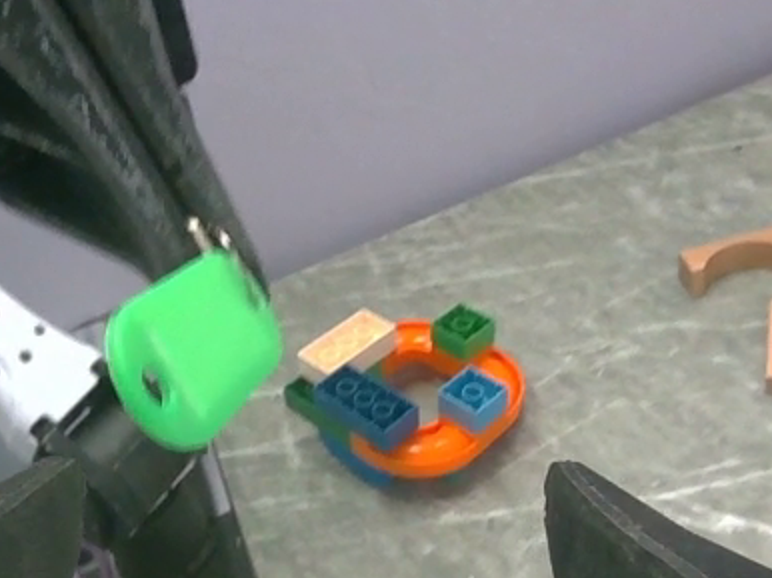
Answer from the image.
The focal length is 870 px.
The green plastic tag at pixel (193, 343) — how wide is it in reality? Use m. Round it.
around 0.02 m
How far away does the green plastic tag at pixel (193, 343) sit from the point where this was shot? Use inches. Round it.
around 5 in
